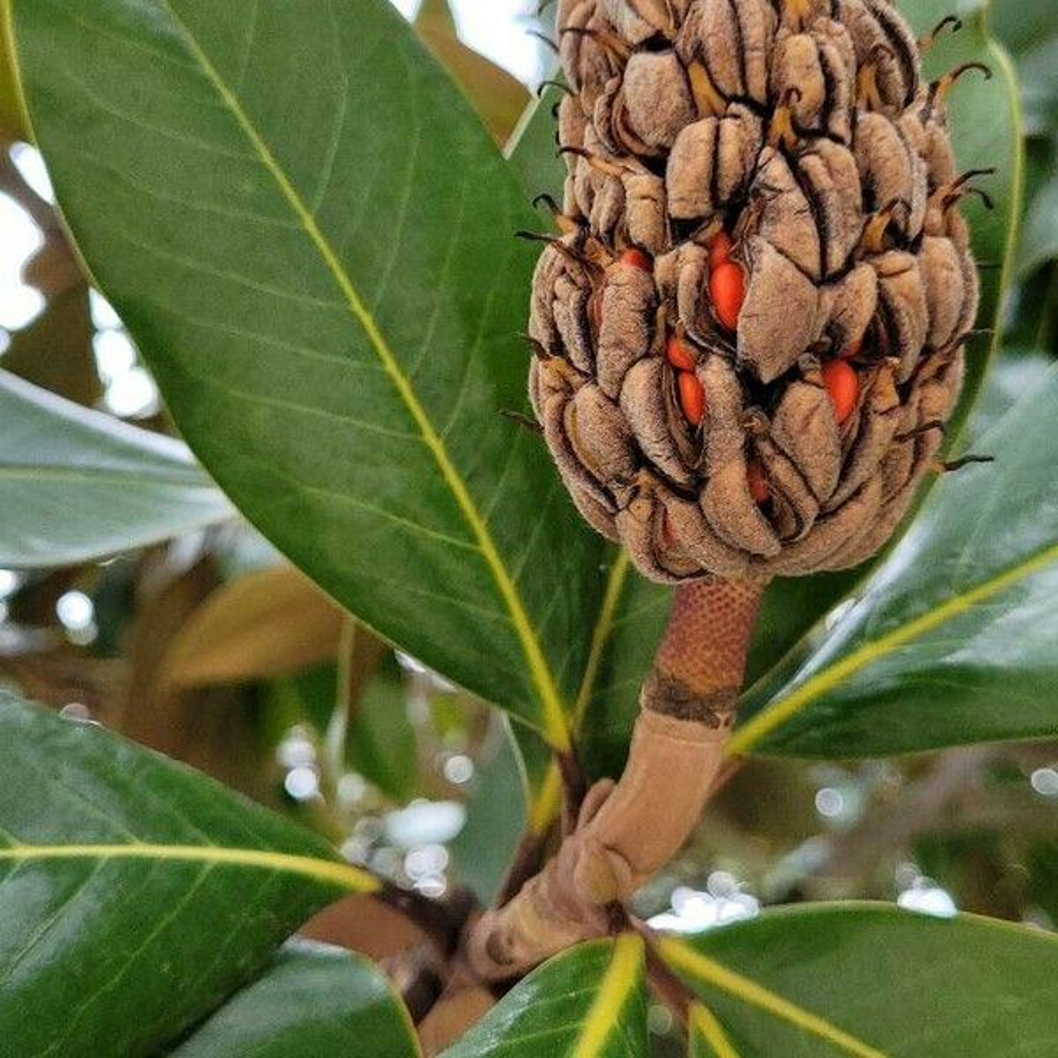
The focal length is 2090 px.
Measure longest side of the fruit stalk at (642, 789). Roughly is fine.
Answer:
0.06 m.
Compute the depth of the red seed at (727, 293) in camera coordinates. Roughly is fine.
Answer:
0.23 m.
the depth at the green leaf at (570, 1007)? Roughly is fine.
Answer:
0.26 m.
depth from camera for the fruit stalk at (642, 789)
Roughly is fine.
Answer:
0.27 m.
